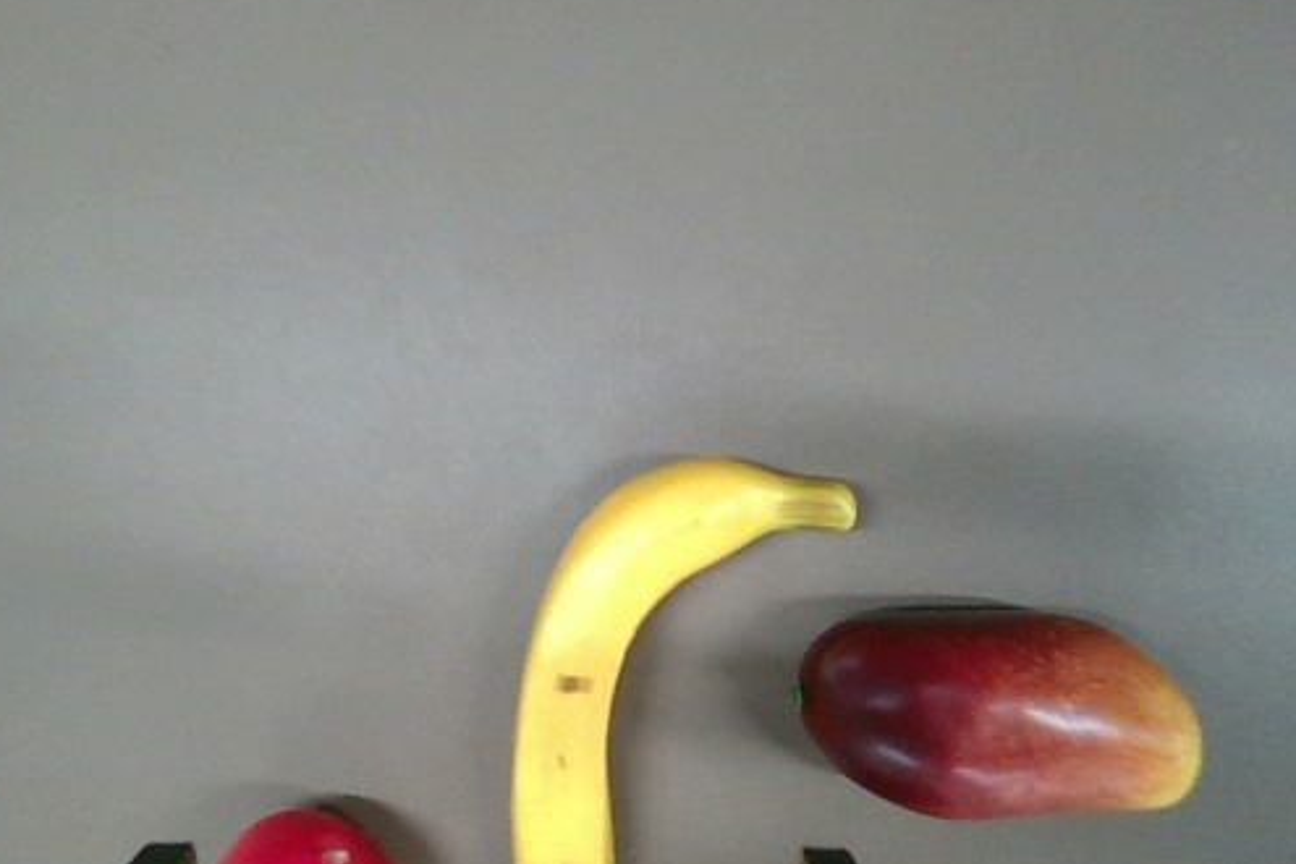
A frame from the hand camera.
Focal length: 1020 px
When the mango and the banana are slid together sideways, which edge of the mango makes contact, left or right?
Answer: left
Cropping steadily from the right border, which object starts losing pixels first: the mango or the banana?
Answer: the mango
